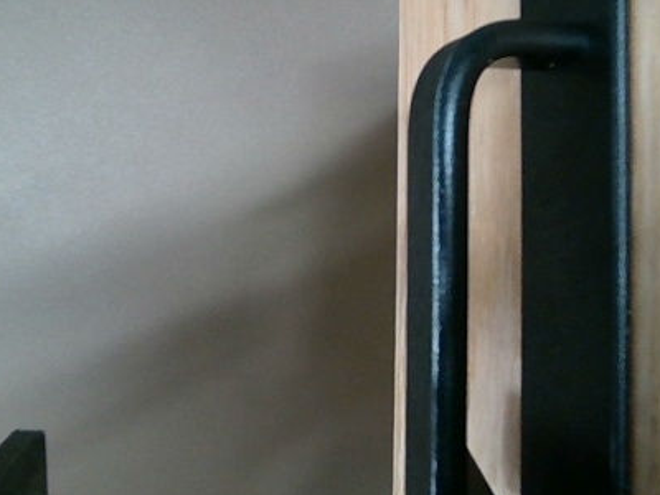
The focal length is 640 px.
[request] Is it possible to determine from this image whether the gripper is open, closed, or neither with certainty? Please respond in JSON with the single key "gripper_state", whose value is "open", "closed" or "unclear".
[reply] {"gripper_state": "unclear"}
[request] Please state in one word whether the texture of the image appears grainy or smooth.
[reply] Grainy
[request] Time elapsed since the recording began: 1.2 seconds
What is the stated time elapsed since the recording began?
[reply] 1.2 seconds
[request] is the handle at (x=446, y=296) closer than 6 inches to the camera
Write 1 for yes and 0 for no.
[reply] 1
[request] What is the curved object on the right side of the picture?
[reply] A black handle
